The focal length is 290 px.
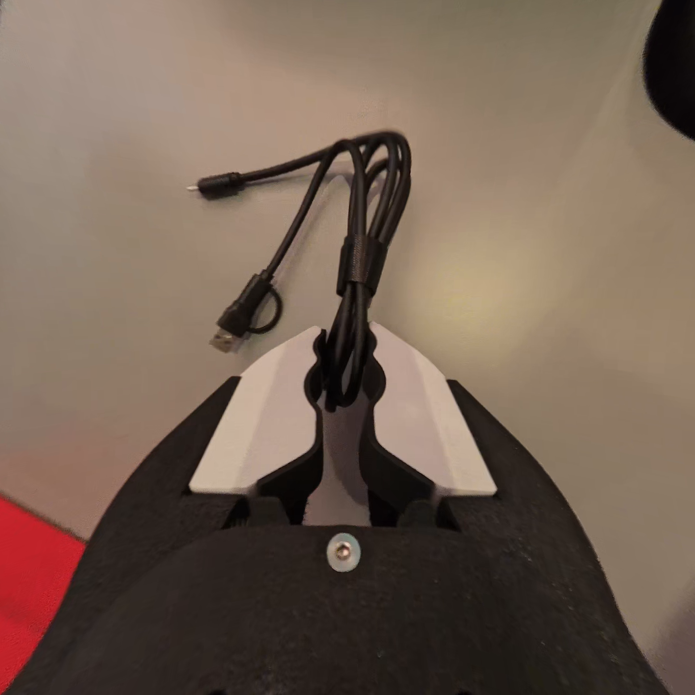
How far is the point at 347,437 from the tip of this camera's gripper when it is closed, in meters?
0.066

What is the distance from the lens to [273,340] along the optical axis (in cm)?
17.5

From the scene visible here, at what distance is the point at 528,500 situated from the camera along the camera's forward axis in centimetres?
6.1

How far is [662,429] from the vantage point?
14.0 cm

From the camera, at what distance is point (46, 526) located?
208 mm

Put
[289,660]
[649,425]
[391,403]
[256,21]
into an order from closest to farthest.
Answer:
[289,660]
[391,403]
[649,425]
[256,21]

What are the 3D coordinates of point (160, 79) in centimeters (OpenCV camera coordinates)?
(-11.5, -16.5, 18.0)

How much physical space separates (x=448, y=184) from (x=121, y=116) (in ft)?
0.688

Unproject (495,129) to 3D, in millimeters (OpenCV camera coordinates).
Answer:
(74, -109, 147)

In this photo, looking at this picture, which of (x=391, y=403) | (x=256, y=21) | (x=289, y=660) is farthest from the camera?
(x=256, y=21)

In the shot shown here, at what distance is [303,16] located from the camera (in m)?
0.161

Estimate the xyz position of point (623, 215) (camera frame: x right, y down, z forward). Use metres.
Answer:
(0.131, -0.063, 0.138)

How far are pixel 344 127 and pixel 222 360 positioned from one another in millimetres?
152

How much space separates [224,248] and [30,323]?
0.527 ft

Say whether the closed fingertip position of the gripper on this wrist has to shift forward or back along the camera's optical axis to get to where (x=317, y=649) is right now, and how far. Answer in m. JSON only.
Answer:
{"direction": "back", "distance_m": 0.104}

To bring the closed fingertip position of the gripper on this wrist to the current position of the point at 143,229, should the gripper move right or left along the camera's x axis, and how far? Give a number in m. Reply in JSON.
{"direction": "left", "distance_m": 0.130}

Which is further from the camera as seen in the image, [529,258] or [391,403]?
[529,258]

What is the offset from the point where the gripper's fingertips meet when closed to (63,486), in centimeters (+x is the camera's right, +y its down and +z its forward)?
(-20.4, 10.9, 6.7)

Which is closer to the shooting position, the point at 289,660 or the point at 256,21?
the point at 289,660

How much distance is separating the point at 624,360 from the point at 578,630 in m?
0.146

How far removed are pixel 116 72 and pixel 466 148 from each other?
0.732 ft

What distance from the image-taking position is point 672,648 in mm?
143

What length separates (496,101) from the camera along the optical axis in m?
0.146

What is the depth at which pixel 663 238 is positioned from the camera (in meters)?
0.135

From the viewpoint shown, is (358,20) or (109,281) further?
(109,281)

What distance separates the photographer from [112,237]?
0.631ft

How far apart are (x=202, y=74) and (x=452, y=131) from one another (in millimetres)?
152
